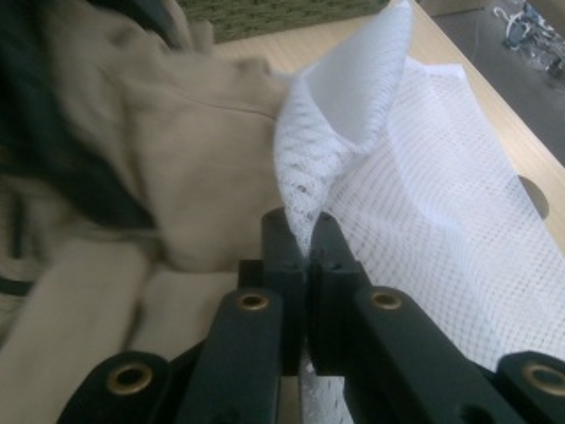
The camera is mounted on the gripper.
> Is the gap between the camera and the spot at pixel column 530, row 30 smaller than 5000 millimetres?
Yep.
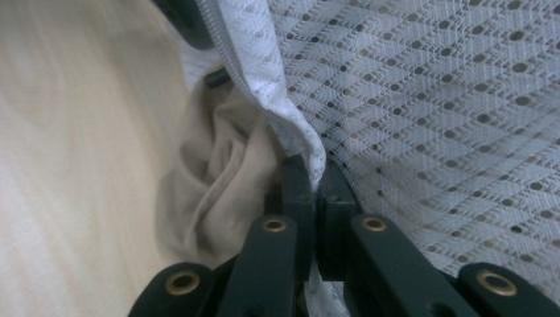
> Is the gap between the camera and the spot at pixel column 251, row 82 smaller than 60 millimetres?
Nope.
